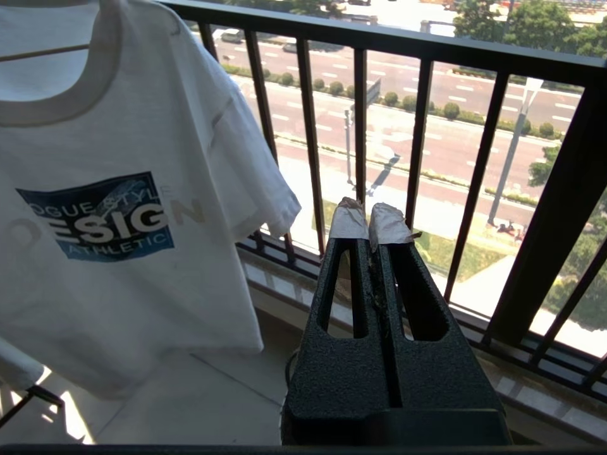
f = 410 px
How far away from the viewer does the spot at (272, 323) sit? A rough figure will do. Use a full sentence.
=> The z-distance from the camera to the spot at (272, 323) is 1593 mm.
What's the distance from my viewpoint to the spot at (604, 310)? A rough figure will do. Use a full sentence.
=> Relative to the camera, the spot at (604, 310) sits at a depth of 850 mm.
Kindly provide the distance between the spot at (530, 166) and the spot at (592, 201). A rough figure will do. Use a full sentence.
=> The real-world distance between the spot at (530, 166) and the spot at (592, 201) is approximately 123 mm.
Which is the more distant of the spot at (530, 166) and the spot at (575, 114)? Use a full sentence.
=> As for the spot at (530, 166) and the spot at (575, 114), the farther away is the spot at (530, 166).
